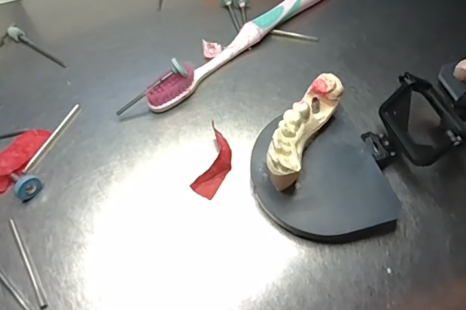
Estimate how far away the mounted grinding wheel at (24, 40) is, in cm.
22.9
